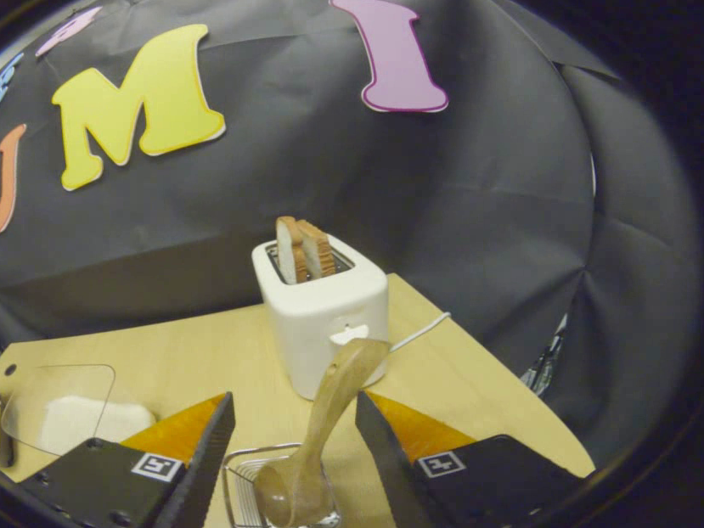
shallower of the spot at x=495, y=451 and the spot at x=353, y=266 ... The spot at x=495, y=451
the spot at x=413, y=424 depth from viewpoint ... 99 millimetres
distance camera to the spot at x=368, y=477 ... 182 millimetres
